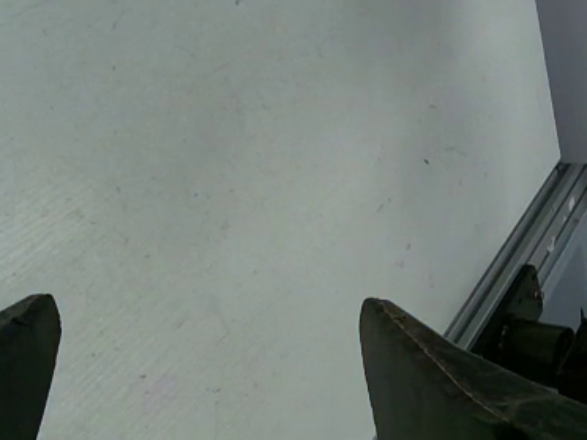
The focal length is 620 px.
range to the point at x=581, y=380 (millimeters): 574
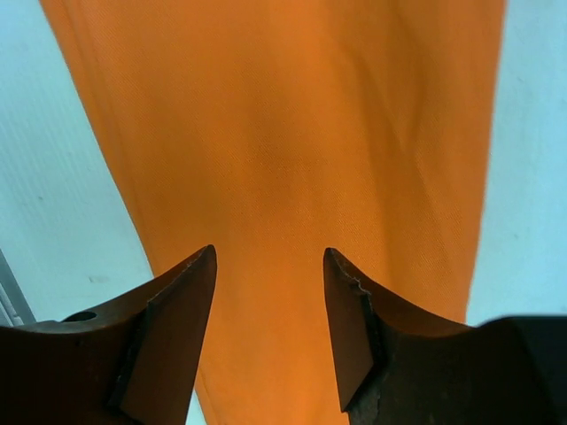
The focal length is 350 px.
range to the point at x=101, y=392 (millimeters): 59
